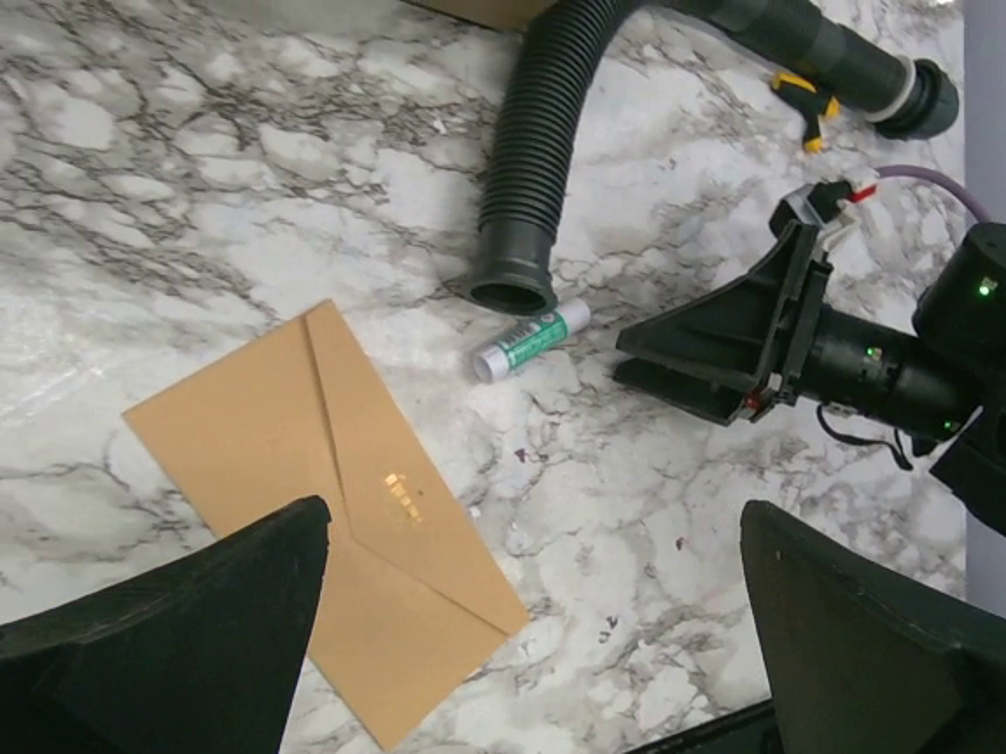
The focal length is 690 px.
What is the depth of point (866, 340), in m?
0.395
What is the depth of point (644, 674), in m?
0.485
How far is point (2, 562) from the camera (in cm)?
27.8
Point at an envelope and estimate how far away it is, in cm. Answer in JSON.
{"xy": [293, 418], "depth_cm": 34.4}
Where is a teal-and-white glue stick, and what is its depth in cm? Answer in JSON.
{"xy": [534, 336], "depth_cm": 40.3}
